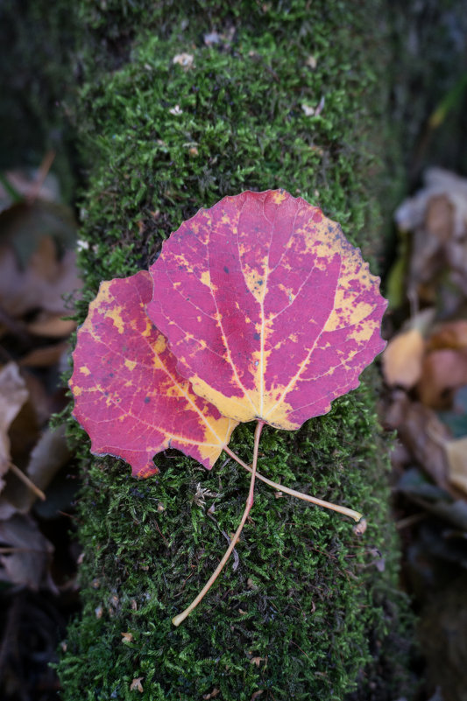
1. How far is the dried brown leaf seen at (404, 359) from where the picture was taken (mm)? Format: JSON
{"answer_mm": 176}
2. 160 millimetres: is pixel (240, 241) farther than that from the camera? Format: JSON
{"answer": false}
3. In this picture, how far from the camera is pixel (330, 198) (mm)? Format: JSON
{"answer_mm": 128}
